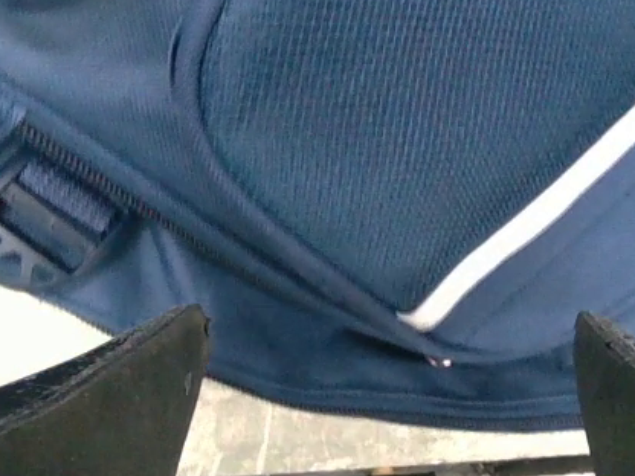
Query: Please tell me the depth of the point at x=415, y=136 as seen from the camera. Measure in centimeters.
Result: 15.6
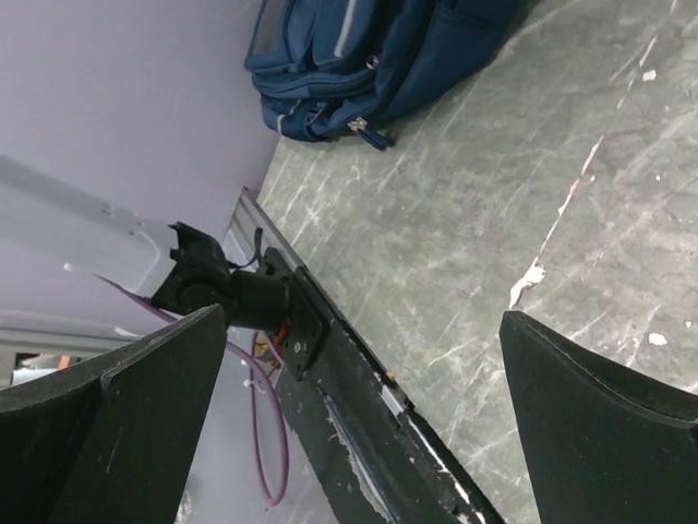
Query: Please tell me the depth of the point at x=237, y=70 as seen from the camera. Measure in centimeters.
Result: 69.9
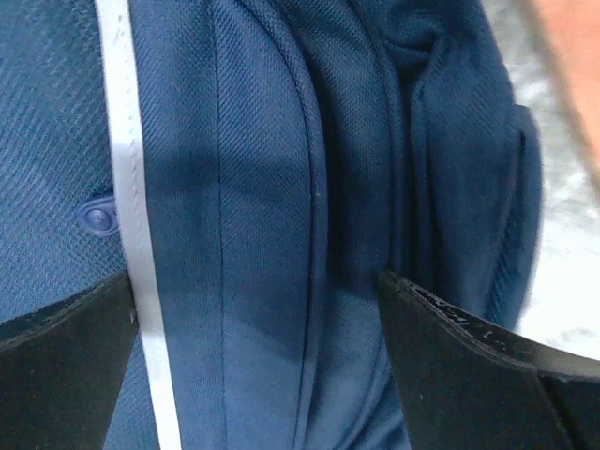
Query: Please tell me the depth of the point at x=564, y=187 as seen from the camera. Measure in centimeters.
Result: 21.6
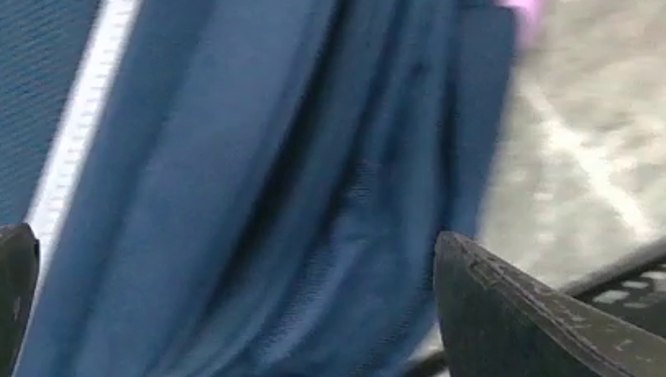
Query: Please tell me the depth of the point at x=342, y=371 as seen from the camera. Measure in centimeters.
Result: 25.5
